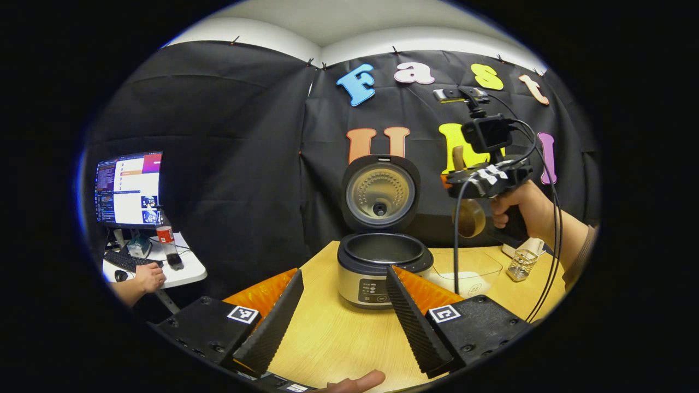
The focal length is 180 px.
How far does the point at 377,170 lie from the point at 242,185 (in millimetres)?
670

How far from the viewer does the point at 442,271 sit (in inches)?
18.60

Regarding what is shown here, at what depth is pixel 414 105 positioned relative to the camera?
680 millimetres

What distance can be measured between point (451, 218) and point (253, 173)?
0.962 m

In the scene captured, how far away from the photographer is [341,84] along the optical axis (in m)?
0.846

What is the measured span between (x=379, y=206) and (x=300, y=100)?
90.5 centimetres

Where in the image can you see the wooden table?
(338, 344)

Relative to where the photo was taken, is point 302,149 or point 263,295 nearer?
point 263,295

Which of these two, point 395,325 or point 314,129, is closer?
point 395,325

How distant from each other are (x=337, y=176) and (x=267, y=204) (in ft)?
1.299

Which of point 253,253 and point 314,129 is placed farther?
point 314,129

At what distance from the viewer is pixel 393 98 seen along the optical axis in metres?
0.726

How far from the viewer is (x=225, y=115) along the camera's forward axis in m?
0.594

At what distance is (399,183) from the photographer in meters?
0.454

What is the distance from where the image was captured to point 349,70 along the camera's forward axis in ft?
2.654

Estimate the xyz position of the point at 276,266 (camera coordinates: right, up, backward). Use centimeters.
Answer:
(-40.6, -44.3, -85.1)

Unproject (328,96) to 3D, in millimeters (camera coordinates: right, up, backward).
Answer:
(-122, 708, -890)

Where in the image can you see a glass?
[521, 264]

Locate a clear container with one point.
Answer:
(472, 270)

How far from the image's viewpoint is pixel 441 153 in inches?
25.59
